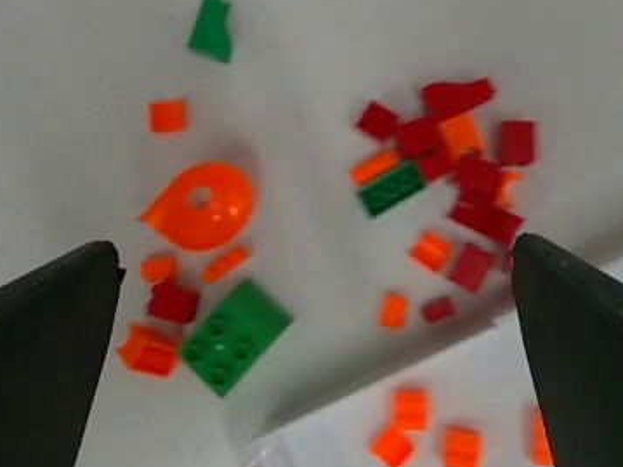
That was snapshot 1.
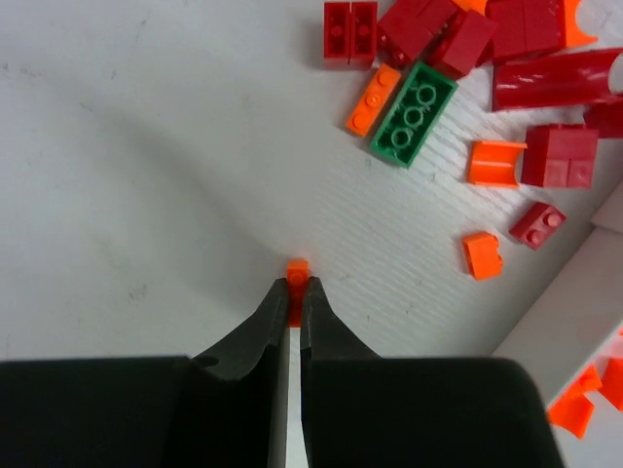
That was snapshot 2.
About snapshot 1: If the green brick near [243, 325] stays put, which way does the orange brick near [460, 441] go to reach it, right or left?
left

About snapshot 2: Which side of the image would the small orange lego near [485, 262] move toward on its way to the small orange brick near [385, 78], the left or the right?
left

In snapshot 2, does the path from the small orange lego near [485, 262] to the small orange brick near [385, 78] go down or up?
up

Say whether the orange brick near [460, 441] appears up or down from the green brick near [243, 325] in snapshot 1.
down

